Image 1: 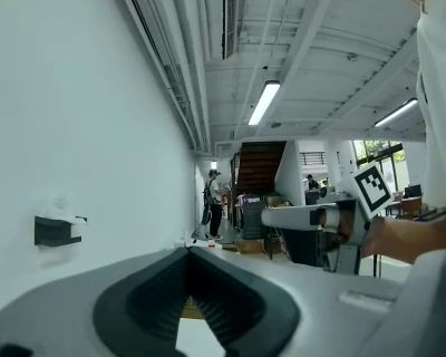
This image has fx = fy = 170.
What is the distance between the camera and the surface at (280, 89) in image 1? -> ~2.29 metres
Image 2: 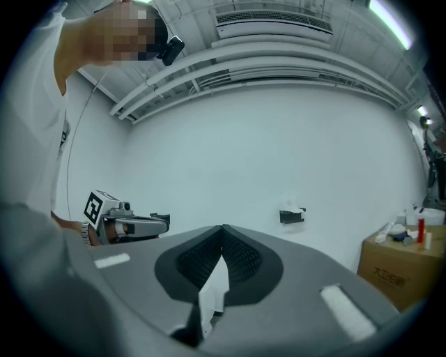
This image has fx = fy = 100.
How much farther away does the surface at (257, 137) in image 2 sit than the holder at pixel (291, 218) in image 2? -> ~0.23 metres
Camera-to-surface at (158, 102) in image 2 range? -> ~1.48 metres
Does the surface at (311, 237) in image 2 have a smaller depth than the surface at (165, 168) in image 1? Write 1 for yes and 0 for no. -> 1
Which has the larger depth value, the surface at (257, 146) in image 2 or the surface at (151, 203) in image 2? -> The surface at (151, 203) in image 2
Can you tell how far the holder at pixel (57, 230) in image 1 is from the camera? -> ~0.41 metres
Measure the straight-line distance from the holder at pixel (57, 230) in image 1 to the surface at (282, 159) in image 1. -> ~5.15 metres
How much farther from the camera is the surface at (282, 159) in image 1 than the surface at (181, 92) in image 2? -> 3.56 metres
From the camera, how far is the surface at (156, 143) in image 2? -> ~1.26 metres
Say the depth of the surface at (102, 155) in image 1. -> ~0.72 metres
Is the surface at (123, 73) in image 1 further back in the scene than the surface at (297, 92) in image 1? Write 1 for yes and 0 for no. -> 0
